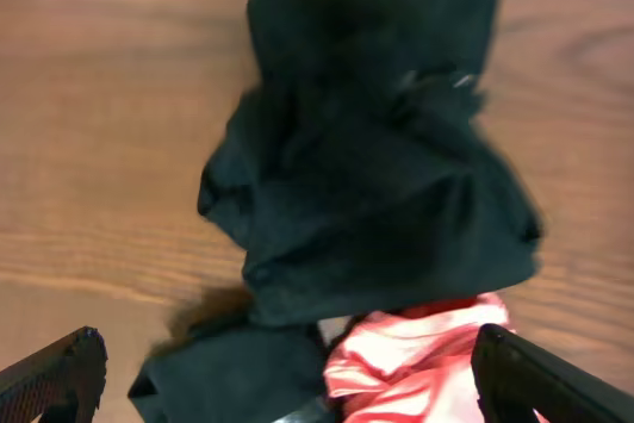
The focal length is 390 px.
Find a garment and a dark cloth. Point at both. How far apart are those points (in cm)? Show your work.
Garment: pixel (398, 368), depth ≈ 28.2 cm
Dark cloth: pixel (366, 197), depth ≈ 27.5 cm
Difference across the image ≈ 12.8 cm
Depth difference = 28.2 - 27.5 = 0.7 cm
Distance = sqrt(difference across the image^2 + depth difference^2) = sqrt(12.8^2 + 0.7^2) = 12.8 cm
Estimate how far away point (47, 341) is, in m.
0.345
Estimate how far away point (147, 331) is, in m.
0.337
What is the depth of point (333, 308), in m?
0.285
